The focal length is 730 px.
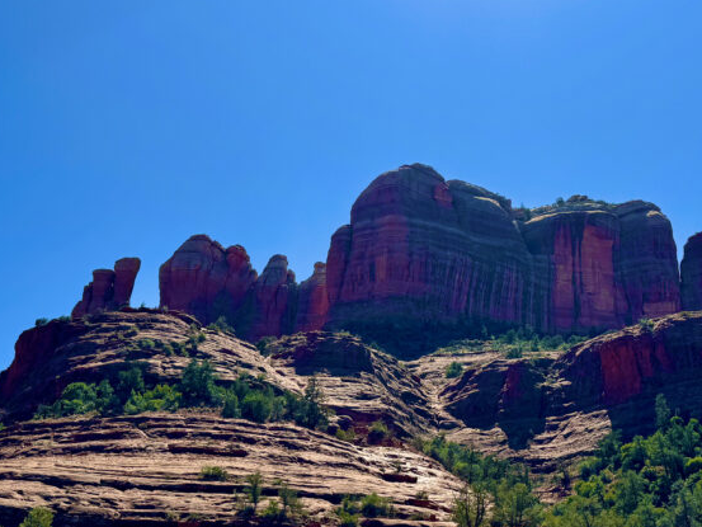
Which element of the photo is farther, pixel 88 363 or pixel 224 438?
pixel 88 363

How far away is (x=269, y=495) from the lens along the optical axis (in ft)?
158

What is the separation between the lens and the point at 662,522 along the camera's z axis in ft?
160

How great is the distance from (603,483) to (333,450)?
29545 millimetres

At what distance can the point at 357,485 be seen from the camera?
2089 inches

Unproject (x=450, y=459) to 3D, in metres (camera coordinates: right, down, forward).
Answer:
(10.63, 20.94, 75.82)

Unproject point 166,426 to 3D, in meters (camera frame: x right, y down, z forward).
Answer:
(-13.95, 12.81, 59.06)

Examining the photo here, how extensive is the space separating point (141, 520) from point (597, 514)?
34.3 metres

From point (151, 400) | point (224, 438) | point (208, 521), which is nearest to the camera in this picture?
point (208, 521)

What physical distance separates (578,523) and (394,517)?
12612 mm

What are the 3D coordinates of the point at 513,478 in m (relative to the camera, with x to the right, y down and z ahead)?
(16.52, 21.90, 71.23)

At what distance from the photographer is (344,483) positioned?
53039 millimetres

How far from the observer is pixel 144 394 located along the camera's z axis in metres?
70.7

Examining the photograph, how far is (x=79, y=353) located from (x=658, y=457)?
60.8m

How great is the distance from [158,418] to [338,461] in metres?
14.8

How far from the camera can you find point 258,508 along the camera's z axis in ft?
148

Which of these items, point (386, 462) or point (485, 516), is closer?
point (485, 516)

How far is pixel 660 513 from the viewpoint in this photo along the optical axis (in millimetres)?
53690

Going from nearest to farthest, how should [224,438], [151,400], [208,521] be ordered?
1. [208,521]
2. [224,438]
3. [151,400]

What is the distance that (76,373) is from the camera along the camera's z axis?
76.0 metres

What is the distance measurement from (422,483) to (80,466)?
2566 centimetres

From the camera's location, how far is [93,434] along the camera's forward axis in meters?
57.1

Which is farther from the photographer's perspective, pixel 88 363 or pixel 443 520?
pixel 88 363
